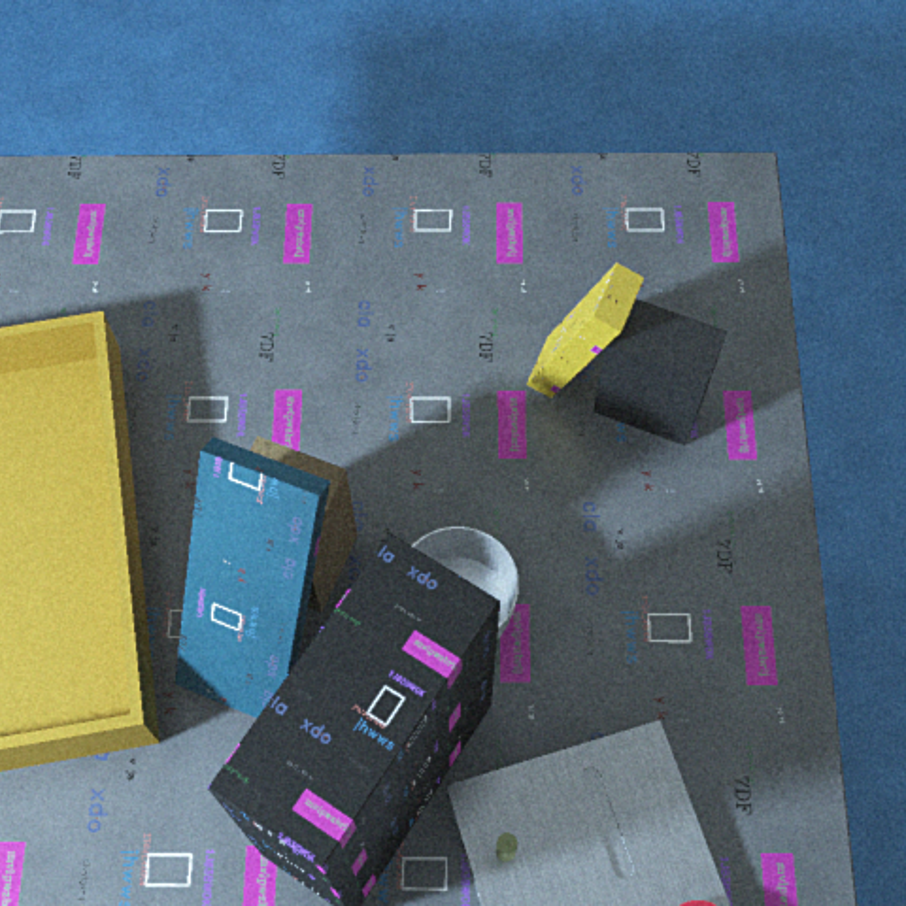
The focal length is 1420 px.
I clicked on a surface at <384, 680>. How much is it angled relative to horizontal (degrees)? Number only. 0
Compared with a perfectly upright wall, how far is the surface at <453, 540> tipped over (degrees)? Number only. 4
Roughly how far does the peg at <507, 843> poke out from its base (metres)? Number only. 0.031
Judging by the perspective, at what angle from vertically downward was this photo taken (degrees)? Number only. 24
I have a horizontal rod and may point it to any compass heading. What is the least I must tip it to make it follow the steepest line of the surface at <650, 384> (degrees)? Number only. 90
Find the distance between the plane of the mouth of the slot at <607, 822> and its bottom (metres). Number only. 0.003
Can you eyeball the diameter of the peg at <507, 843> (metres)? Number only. 0.013
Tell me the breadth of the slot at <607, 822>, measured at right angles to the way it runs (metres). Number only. 0.012
